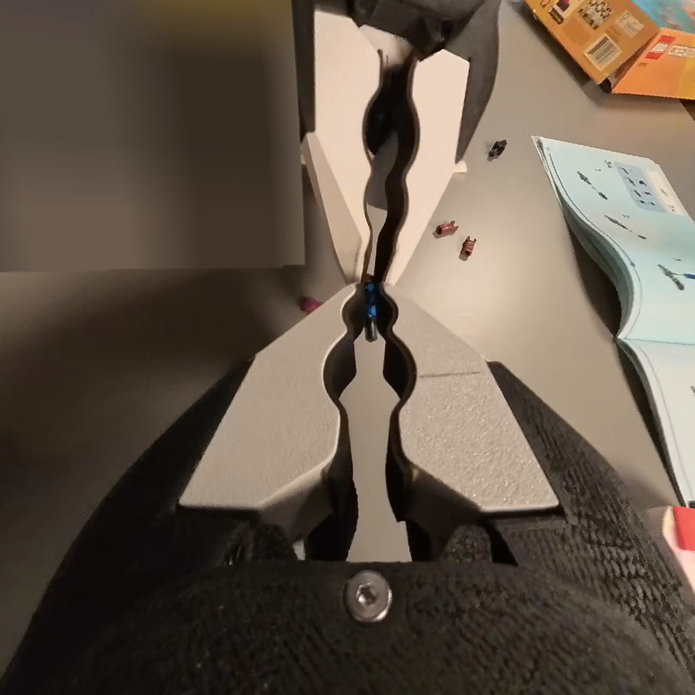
1. What is the depth value of point (504, 400)?
[A] 164 mm
[B] 84 mm
[C] 630 mm
[D] 322 mm
B
2. Camera-wise, point (269, 282) or point (496, 465), which is closer?
[A] point (496, 465)
[B] point (269, 282)
A
3. Using depth, how far is point (480, 423) from point (504, 400)?
10 mm
4. Distance between point (351, 394) and point (419, 450) please
[A] 106 mm
[B] 175 mm
A
